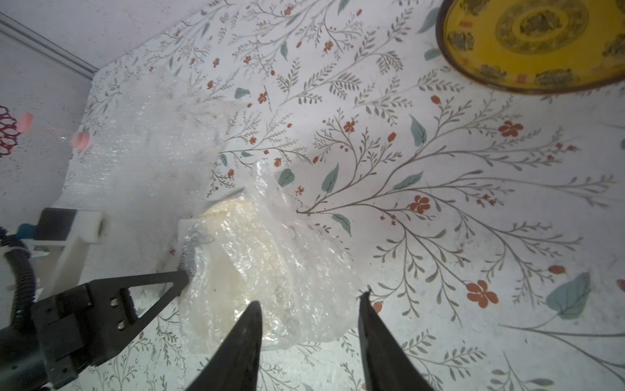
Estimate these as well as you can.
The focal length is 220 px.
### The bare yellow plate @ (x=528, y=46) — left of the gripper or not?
no

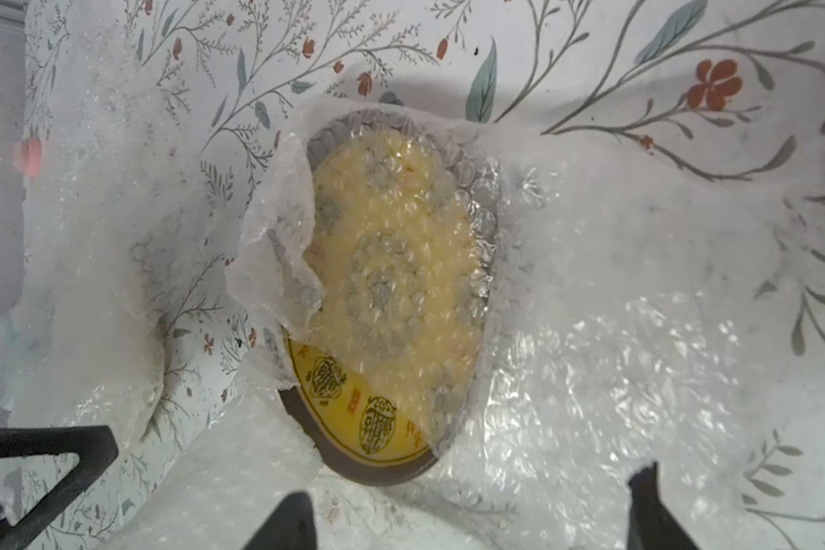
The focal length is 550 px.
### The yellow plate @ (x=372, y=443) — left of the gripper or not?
yes

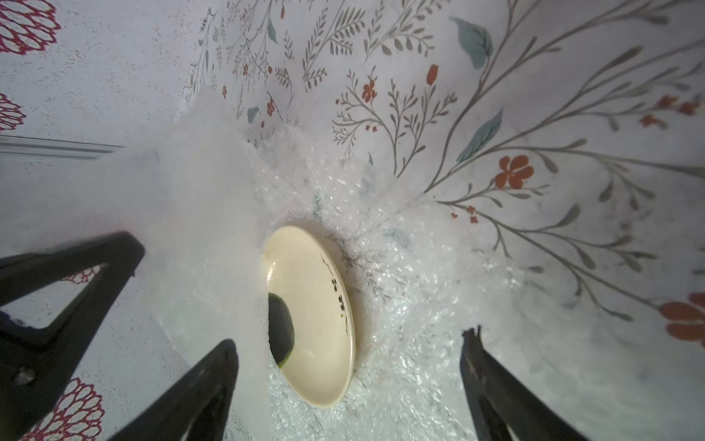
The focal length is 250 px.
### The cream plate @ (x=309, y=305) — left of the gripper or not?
yes

